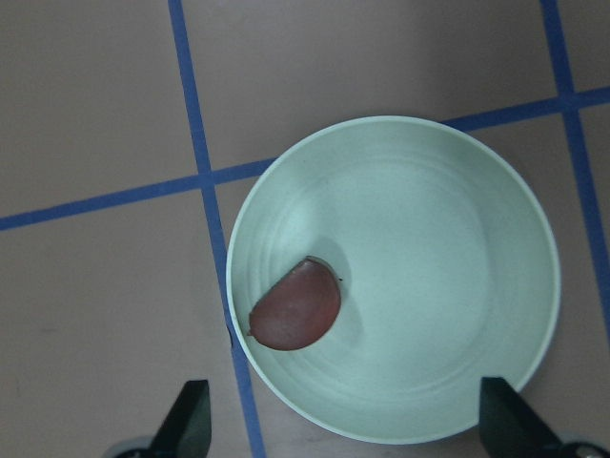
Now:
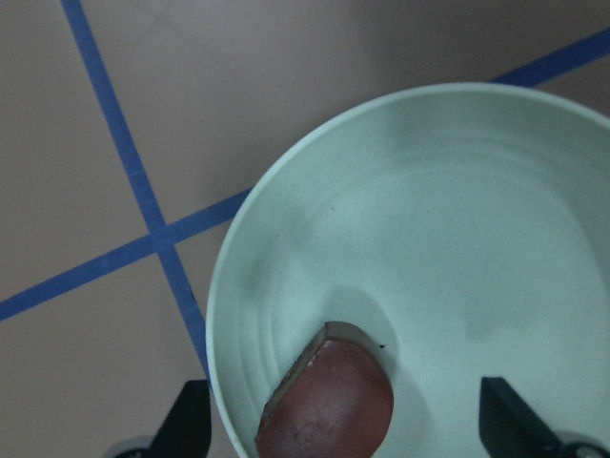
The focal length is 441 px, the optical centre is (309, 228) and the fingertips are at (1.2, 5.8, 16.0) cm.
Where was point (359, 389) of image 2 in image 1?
[321, 294]
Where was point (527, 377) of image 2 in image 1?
[429, 316]
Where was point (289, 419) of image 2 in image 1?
[272, 305]
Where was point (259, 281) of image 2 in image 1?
[268, 221]
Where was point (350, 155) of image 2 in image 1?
[345, 149]
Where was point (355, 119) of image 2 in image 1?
[352, 127]
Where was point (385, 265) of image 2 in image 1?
[353, 227]
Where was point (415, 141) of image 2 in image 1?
[388, 149]
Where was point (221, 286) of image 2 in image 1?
[244, 218]
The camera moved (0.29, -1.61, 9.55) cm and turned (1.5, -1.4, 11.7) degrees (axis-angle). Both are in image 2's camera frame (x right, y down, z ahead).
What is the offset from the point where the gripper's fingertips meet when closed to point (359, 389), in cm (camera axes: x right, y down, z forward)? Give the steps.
Match in image 1: (321, 294)
Lens distortion: small
Without the rotation = (321, 294) rotated by (-1.5, 1.4, -11.7) degrees = (346, 301)
Shift in y = 301 - 389 = -88 px
Pixels from centre = 301 - 228 = 73 px
Depth = (focal length · move down - pixels from centre · move ahead) / shift = (441 · (-1.61) - 73 · 9.55) / (-88) = (-710.01 - 697.15) / (-88) = -1407.16 / (-88) = 16.0 cm
Right of the camera = (x - centre x) · depth / focal length = (359 - 309) · 16.0 / 441 = 1.8 cm
Down from the camera = (y - centre y) · depth / focal length = (389 - 228) · 16.0 / 441 = 5.8 cm
Offset = (right, down, depth) - fingertips = (1.8, 5.8, 16.0) - (1.2, 5.8, 16.0) = (0.6, 0.0, 0.0) cm
If I closed now, would that point be between the fingertips? yes
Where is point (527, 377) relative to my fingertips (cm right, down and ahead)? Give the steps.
Match in image 1: (429, 316)
Lens distortion: small
Without the rotation = (429, 316) rotated by (-1.5, 1.4, -11.7) degrees = (458, 301)
Shift in y = 301 - 377 = -76 px
Pixels from centre = 301 - 228 = 73 px
Depth = (focal length · move down - pixels from centre · move ahead) / shift = (441 · (-1.61) - 73 · 9.55) / (-76) = (-710.01 - 697.15) / (-76) = -1407.16 / (-76) = 18.5 cm
Right of the camera = (x - centre x) · depth / focal length = (527 - 309) · 18.5 / 441 = 9.1 cm
Down from the camera = (y - centre y) · depth / focal length = (377 - 228) · 18.5 / 441 = 6.3 cm
Offset = (right, down, depth) - fingertips = (9.1, 6.3, 18.5) - (1.2, 5.8, 16.0) = (7.9, 0.5, 2.5) cm
If I closed now, would that point be between the fingertips? no
